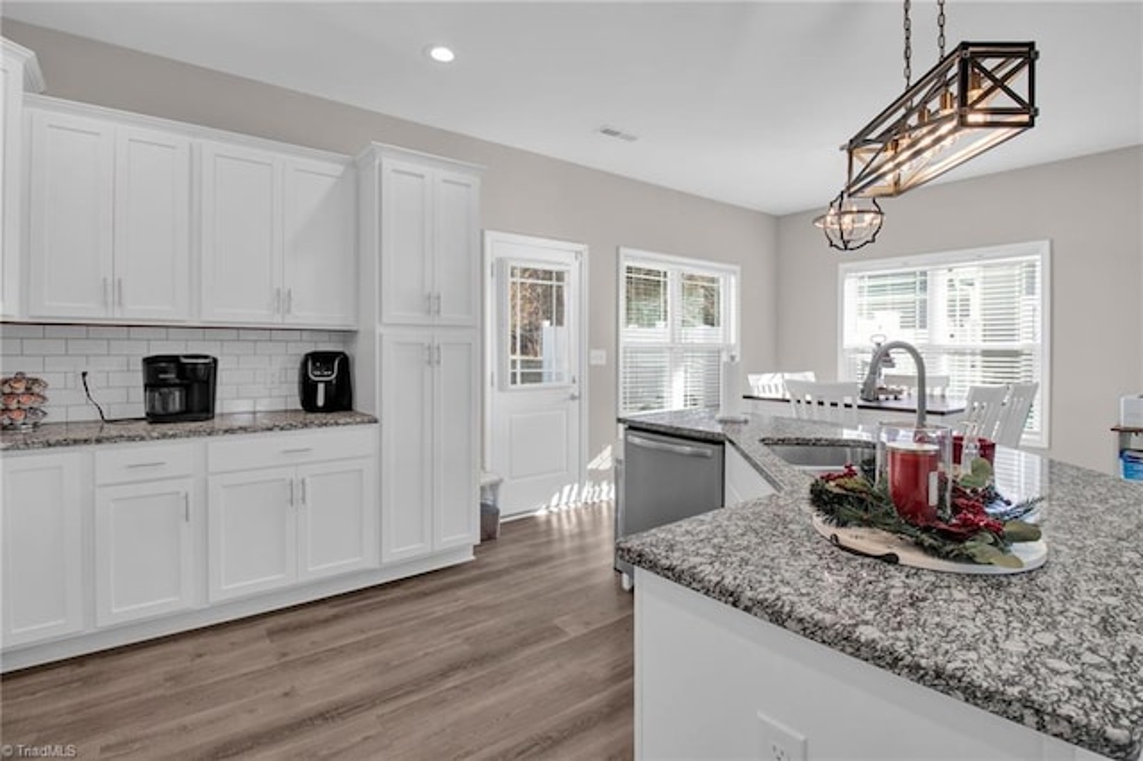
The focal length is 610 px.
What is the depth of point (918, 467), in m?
1.077
